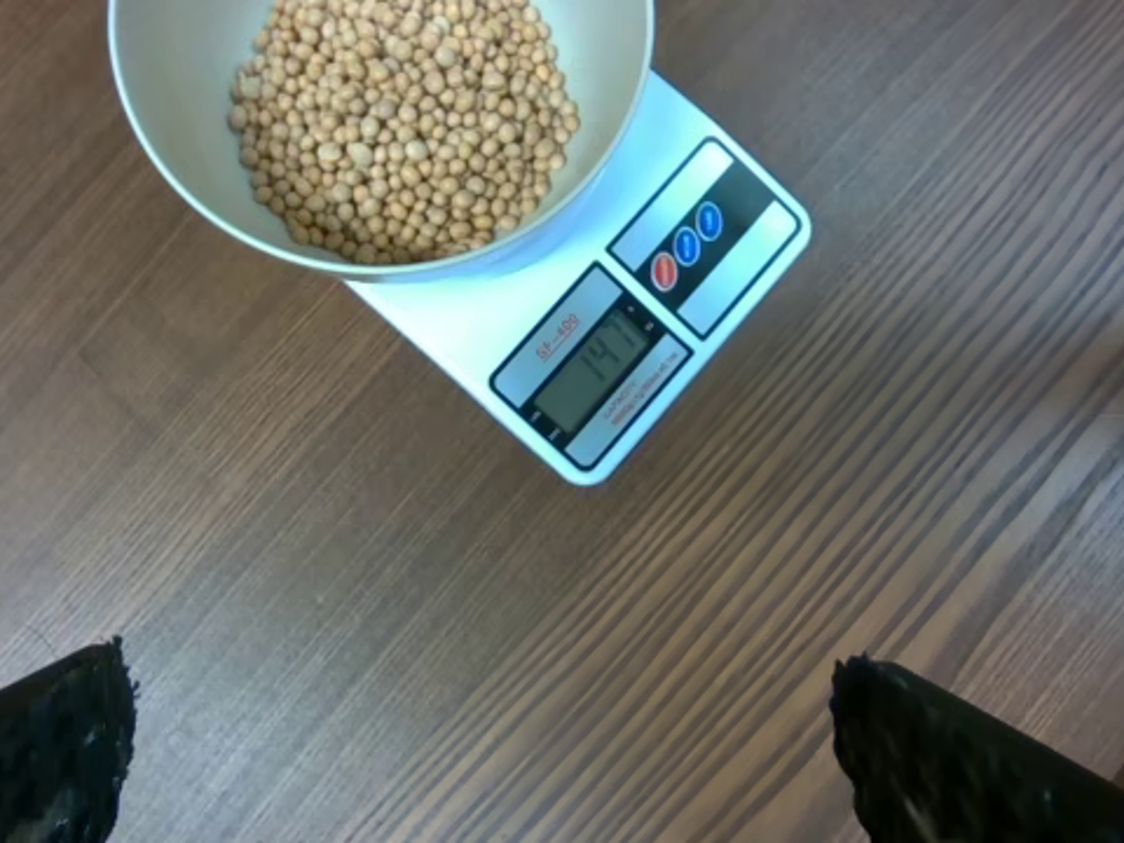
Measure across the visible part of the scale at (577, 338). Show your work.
Physical size ≈ 15.2 cm
Edges: (466, 392), (710, 120)
Size in the image = √((710 - 466)² + (392 - 120)²) = 365 px
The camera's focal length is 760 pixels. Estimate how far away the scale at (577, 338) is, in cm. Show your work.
Distance = focal length × physical size / size in the image = 760 × 15.2 / 365 = 31.6 cm
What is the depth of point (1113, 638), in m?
0.314
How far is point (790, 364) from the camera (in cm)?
32.4
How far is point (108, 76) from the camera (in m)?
0.337
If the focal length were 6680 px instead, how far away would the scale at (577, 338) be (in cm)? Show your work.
Distance = focal length × physical size / size in the image = 6680 × 15.2 / 365 = 278.2 cm
